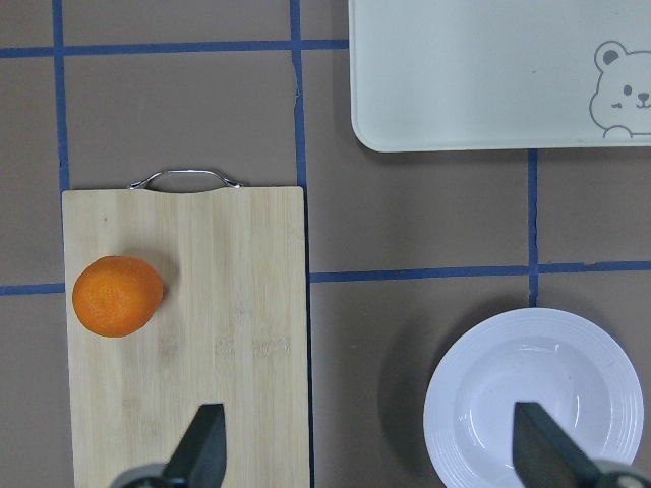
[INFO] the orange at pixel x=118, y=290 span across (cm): 6.9
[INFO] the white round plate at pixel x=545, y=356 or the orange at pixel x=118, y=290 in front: orange
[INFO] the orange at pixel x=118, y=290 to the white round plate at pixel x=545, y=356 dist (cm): 42.5
